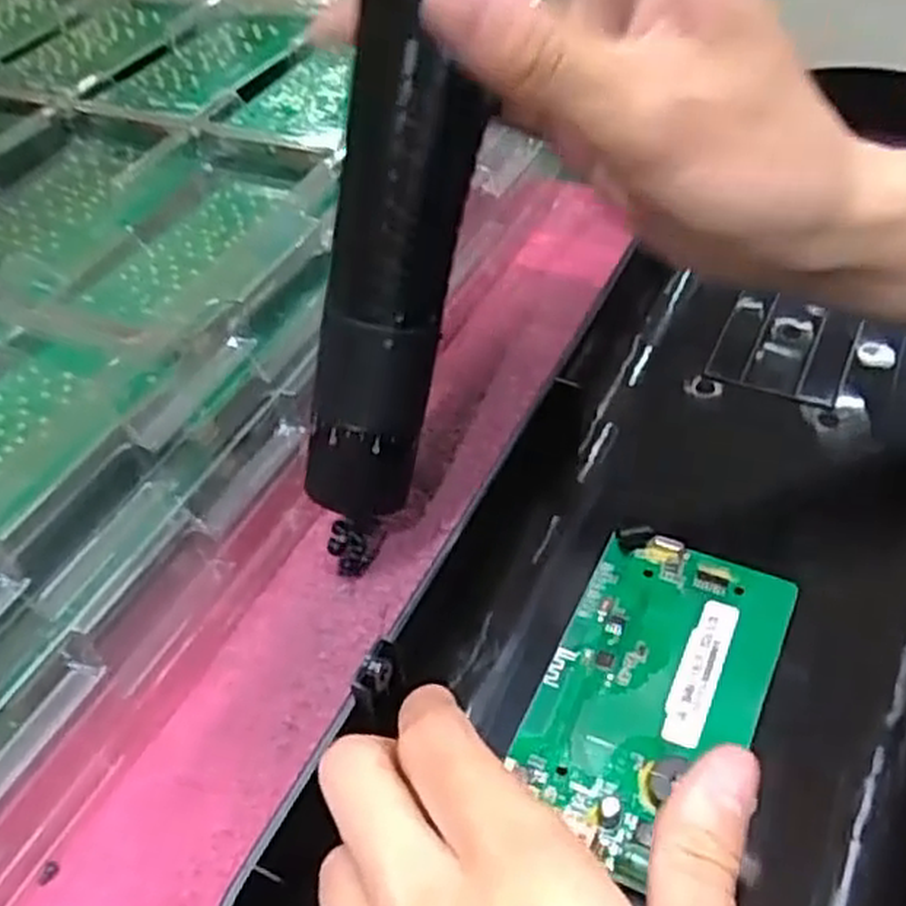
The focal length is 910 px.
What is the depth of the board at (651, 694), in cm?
26.4
